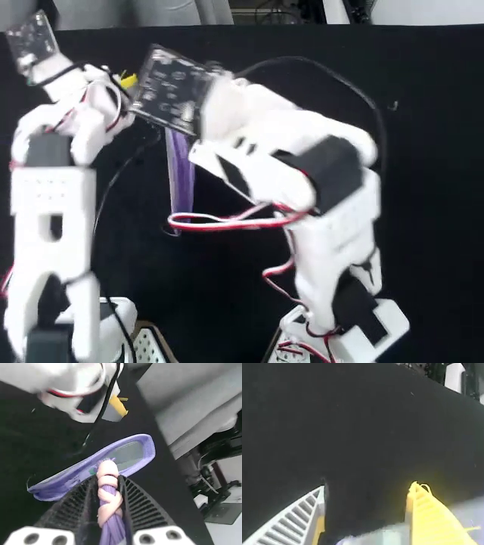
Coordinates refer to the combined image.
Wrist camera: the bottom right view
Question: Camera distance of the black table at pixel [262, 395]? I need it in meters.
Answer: 0.324

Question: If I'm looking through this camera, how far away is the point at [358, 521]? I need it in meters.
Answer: 0.314

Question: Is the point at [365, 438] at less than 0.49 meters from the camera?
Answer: yep

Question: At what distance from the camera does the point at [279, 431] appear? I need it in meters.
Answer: 0.317

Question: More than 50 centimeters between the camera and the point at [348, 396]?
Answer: nope

